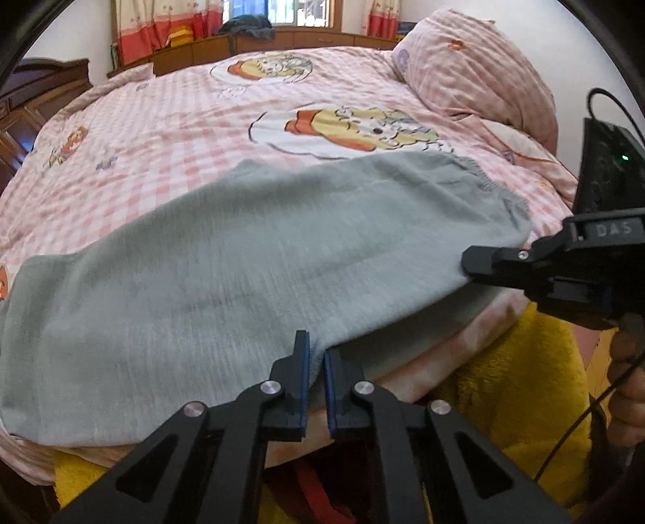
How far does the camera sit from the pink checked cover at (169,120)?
around 39.3 centimeters
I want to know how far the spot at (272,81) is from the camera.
around 56.9 centimeters
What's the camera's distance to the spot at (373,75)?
around 66.9 centimeters
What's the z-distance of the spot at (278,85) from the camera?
around 55.0 centimeters
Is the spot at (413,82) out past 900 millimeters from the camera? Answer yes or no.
no
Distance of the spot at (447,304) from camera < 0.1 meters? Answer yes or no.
no
